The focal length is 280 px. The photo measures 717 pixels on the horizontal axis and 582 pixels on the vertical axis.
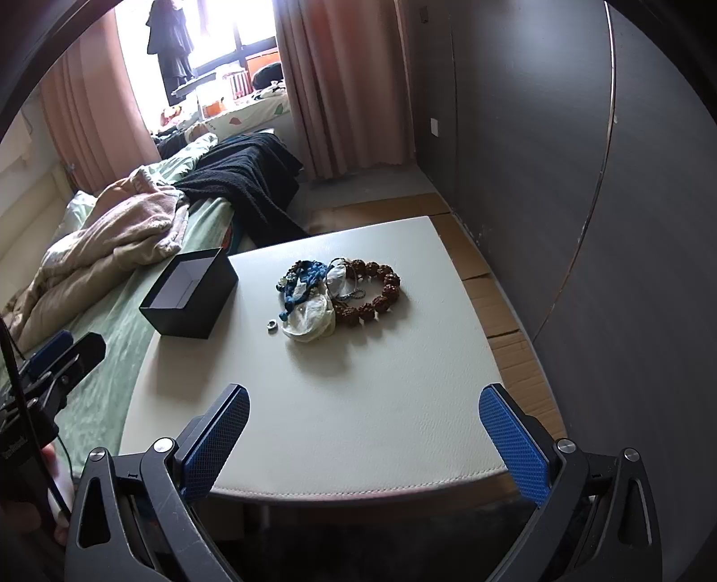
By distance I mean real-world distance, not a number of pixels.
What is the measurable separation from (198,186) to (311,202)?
2.804 ft

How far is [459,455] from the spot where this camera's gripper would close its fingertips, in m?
0.123

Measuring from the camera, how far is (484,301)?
835 millimetres

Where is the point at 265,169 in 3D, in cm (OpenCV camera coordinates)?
(-40.9, -58.4, 100.3)

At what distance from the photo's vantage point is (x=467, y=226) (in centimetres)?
106.5

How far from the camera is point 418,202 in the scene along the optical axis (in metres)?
1.298

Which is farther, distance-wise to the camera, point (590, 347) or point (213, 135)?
point (213, 135)

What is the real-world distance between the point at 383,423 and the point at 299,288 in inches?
6.71

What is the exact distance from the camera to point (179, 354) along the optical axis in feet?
0.988

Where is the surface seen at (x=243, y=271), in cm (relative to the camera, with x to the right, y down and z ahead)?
(-18.2, -5.6, 39.3)

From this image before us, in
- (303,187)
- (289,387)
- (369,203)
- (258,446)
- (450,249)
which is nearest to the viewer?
(258,446)

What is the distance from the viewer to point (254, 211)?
0.769 m

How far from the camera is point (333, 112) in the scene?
4.142 feet

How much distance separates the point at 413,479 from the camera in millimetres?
181

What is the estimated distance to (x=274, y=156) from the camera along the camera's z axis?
3.452ft

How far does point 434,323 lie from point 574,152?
19.05 inches

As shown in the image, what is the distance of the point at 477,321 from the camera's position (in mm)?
266

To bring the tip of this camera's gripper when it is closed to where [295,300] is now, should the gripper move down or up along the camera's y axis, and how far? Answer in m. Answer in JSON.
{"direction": "up", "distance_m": 0.045}

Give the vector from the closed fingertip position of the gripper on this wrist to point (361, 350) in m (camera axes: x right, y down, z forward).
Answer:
(-0.002, 0.005, 0.141)

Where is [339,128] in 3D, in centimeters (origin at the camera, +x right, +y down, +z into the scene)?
(-13.6, -103.6, 134.9)

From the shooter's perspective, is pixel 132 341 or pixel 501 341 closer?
pixel 132 341

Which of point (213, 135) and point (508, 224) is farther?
point (213, 135)

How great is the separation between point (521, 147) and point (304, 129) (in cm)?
122.5

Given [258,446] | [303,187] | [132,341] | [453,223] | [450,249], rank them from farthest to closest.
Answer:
1. [303,187]
2. [453,223]
3. [450,249]
4. [132,341]
5. [258,446]

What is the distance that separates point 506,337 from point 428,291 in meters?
0.561

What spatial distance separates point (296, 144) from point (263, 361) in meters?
1.566

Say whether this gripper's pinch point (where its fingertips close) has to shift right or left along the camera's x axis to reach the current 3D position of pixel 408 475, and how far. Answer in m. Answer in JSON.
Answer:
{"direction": "right", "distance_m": 0.034}
